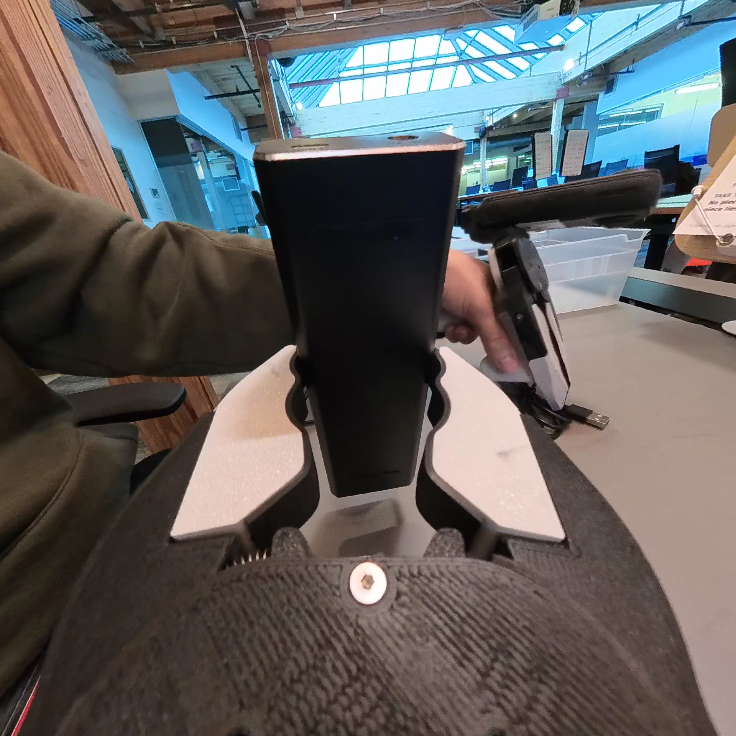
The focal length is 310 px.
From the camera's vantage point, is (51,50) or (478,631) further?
(51,50)

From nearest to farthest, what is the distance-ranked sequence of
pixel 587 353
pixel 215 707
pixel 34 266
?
1. pixel 215 707
2. pixel 34 266
3. pixel 587 353

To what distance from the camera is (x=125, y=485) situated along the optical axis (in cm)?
28.9

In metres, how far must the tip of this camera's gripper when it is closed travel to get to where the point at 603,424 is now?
0.210

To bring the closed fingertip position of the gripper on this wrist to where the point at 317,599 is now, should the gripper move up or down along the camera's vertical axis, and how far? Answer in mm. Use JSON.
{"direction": "down", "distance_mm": 44}

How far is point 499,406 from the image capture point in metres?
0.093

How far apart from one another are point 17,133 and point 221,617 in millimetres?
971

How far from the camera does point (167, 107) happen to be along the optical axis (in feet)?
13.624

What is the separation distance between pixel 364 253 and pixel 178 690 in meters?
0.088

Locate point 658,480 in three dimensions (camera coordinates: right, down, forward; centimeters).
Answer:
(18.3, 7.1, 19.5)

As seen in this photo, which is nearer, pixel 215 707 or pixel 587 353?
pixel 215 707

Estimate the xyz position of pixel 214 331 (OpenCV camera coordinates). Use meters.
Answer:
(-0.142, -0.034, 0.285)

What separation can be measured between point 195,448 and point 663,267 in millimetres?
2910

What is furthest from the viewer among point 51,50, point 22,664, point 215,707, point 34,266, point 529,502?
point 51,50

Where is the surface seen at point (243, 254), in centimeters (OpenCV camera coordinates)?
(-11.0, -10.0, 27.3)

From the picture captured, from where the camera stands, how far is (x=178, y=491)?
68 millimetres

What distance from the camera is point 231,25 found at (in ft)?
12.428

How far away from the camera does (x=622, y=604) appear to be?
0.168 feet

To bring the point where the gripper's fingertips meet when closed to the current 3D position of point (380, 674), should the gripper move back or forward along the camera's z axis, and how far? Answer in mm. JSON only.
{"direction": "back", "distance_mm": 104}

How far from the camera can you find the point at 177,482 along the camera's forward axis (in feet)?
0.231

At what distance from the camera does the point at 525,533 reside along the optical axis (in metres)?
0.061

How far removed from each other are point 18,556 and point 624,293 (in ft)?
2.430

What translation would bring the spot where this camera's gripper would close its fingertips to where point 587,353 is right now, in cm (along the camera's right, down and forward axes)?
(24.5, -0.8, 20.1)

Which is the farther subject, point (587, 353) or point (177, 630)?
point (587, 353)

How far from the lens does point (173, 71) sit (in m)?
4.108

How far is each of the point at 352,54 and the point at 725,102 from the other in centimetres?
562.7

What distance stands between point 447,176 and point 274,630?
0.095 m
